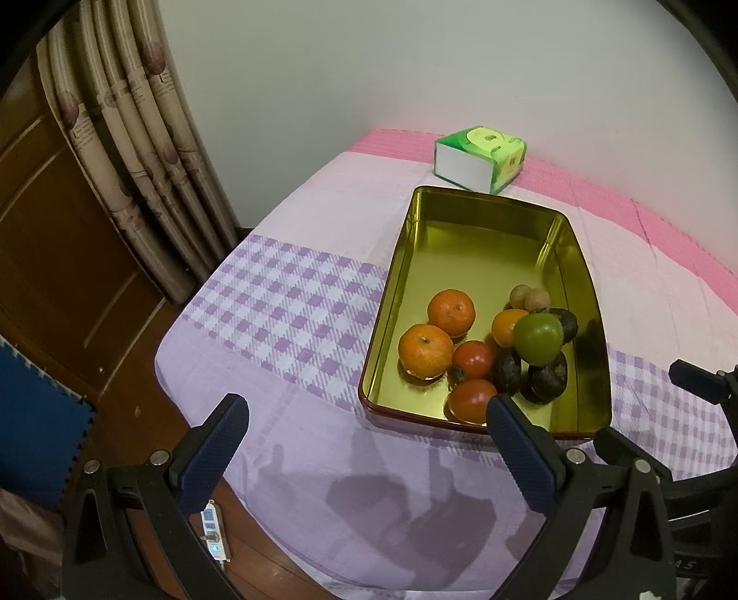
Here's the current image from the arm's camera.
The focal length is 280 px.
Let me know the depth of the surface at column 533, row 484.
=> Roughly 0.063 meters.
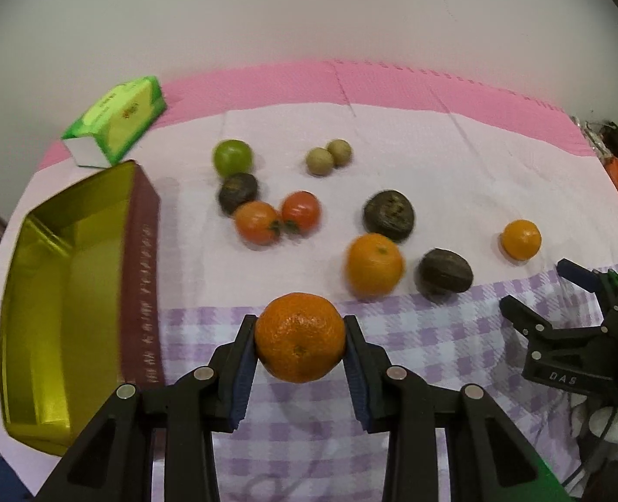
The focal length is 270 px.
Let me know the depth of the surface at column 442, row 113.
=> Roughly 0.298 meters.
